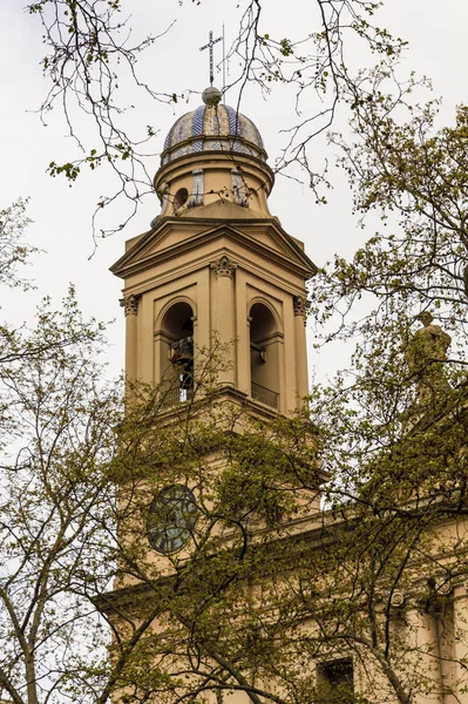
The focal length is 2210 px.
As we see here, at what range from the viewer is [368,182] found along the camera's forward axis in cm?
2517

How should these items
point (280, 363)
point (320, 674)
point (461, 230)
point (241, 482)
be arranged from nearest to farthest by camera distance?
point (461, 230), point (241, 482), point (320, 674), point (280, 363)

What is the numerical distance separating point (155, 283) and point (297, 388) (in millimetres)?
5358

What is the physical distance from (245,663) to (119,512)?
4.23m

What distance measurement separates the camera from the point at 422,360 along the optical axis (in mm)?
25299

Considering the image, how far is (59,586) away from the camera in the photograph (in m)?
31.2

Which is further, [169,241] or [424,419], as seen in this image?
[169,241]

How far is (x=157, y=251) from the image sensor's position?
63.6 m

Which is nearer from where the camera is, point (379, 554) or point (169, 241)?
point (379, 554)

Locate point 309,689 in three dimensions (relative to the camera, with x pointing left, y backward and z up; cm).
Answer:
(-105, -3105, -473)

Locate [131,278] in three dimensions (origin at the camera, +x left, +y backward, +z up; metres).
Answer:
(2.99, -64.81, 2.15)

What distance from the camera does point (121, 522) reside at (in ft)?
108

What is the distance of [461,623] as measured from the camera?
4225cm

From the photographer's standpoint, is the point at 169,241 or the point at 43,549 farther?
the point at 169,241

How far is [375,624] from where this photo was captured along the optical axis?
25575mm

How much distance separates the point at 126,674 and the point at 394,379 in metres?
6.36

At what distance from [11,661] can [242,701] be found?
692 inches

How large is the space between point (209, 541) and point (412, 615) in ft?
39.1

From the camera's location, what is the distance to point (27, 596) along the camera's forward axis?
31351 mm

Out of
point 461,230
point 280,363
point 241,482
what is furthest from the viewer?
point 280,363

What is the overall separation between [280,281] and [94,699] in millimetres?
34679

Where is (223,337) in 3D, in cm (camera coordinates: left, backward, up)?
(28, -5849, 39)

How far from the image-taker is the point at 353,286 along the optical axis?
1013 inches
